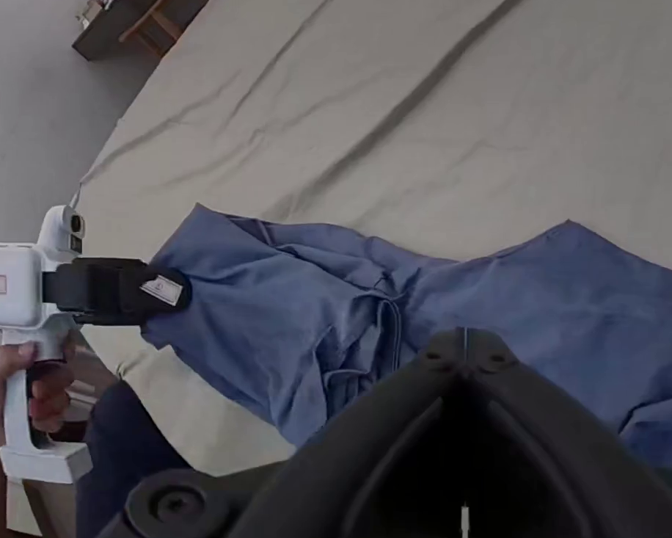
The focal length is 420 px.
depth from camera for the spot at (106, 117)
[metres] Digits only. 2.081
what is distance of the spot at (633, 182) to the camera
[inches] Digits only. 8.7
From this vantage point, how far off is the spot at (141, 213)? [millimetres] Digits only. 665
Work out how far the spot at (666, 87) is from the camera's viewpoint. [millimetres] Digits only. 219
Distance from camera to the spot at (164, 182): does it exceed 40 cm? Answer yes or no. yes
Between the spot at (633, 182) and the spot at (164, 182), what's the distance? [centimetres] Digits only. 65.0
